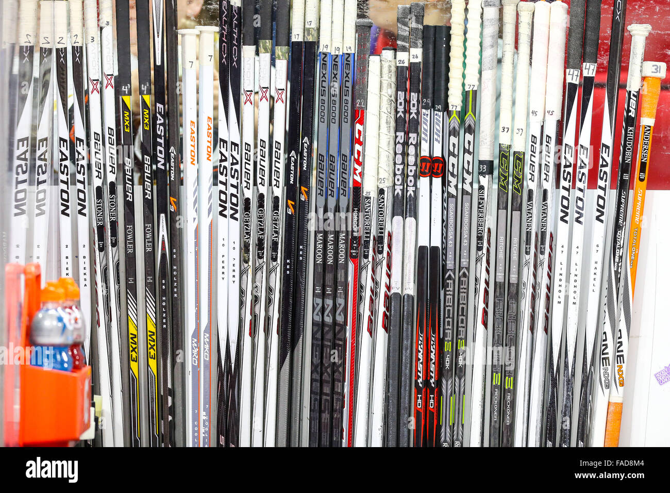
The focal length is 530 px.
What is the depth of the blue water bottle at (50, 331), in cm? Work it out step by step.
Edges: (52, 282), (50, 368)
Physical size ≈ 24.5 cm
Size in the image = sqrt((52 - 50)^2 + (368 - 282)^2) = 86 px
Distance from the camera = focal length * physical size / size in the image = 530 * 24.5 / 86 = 151.0 cm
